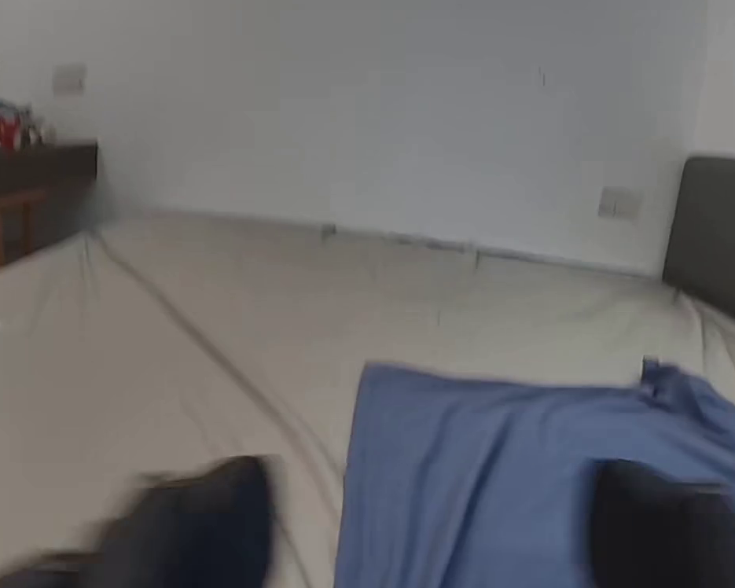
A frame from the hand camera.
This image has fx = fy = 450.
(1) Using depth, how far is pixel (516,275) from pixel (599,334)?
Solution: 412 millimeters.
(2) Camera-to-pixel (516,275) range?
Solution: 1253 millimeters.
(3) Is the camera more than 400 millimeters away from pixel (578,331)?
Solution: Yes.
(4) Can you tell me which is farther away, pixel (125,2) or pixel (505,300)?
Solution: Pixel (125,2).
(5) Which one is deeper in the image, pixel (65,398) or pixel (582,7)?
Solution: Pixel (582,7).
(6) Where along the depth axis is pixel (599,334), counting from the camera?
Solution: 872 millimeters.
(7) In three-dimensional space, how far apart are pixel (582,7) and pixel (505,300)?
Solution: 1115 millimeters.
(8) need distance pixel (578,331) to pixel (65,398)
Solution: 931 millimeters.
